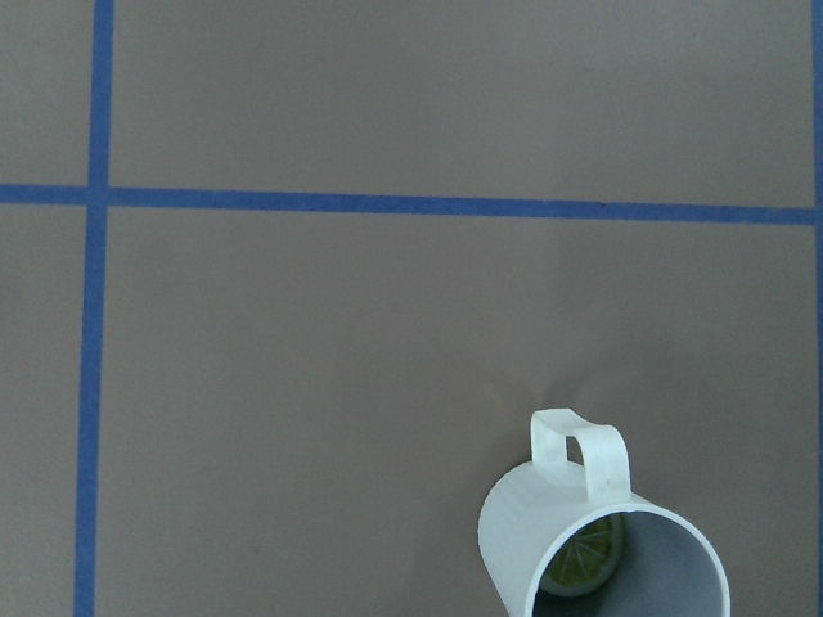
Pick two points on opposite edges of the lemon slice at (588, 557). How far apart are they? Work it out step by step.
True size ≈ 5.0 cm
Endpoints: (553, 593), (623, 523)
Apparent size = sqrt((623 - 553)^2 + (593 - 523)^2) = 99 px
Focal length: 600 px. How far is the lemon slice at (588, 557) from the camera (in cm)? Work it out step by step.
Depth = focal length * true size / apparent size = 600 * 5.0 / 99 = 30.3 cm
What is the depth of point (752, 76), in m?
0.342
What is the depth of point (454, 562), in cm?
31.5
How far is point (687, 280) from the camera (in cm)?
33.3
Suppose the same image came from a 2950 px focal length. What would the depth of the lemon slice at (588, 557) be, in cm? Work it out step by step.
Depth = focal length * true size / apparent size = 2950 * 5.0 / 99 = 149.0 cm
